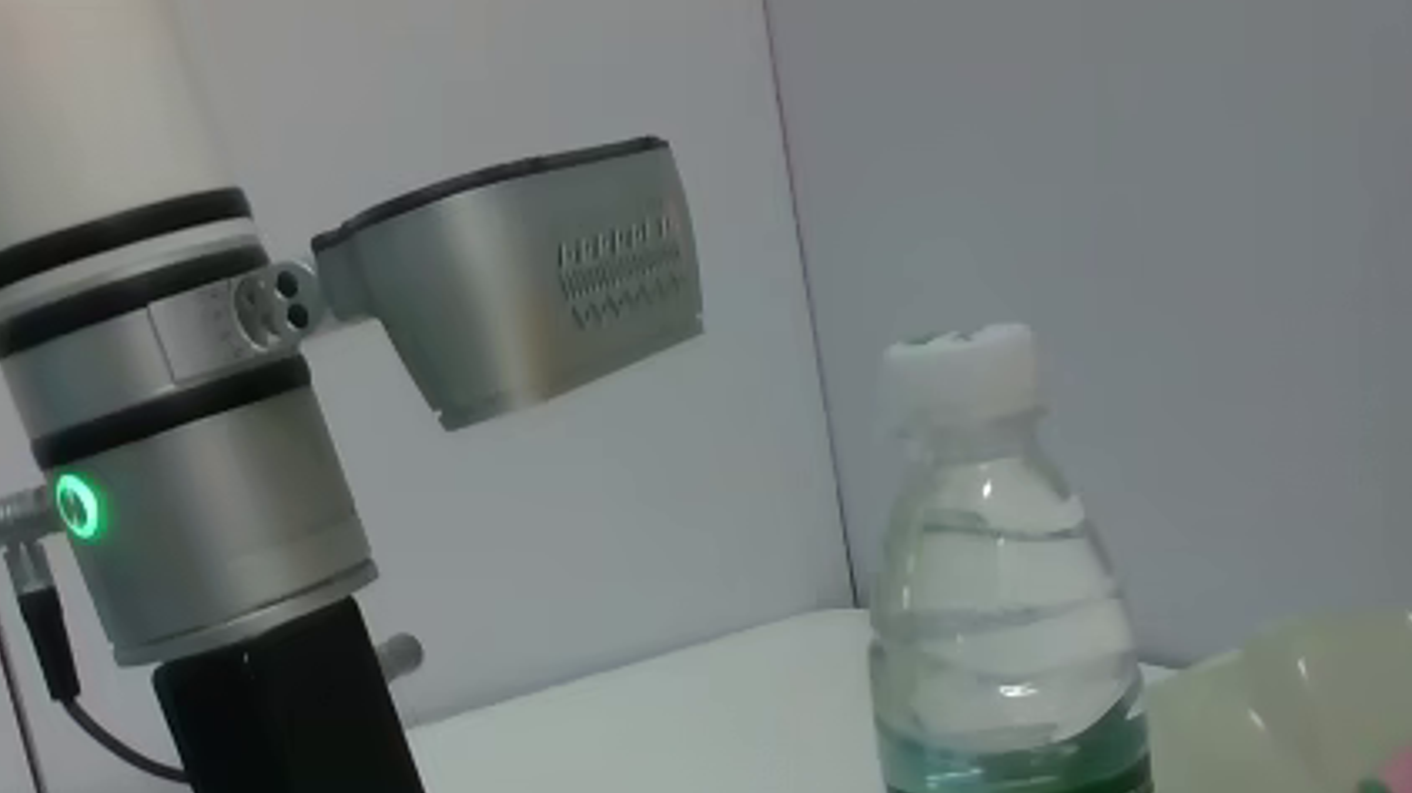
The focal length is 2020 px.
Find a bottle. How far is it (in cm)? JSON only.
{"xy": [1008, 684], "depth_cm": 42.8}
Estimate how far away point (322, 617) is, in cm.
38.8
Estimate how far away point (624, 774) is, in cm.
78.2
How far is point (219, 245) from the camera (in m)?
0.375
